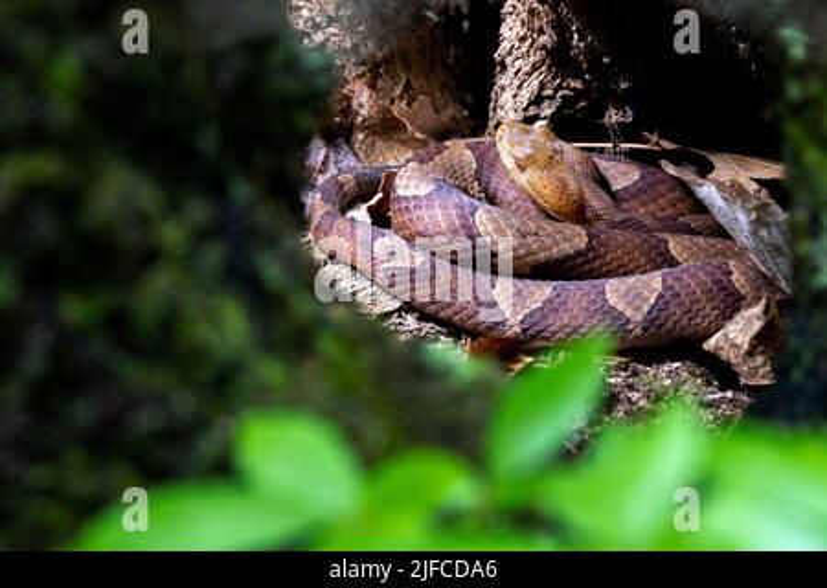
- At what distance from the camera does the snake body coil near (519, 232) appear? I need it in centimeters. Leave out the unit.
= 70.8
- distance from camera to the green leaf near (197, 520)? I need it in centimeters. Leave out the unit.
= 33.4
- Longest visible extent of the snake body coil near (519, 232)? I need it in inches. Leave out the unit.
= 8.4
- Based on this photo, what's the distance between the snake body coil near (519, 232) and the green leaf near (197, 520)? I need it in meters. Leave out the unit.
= 0.393
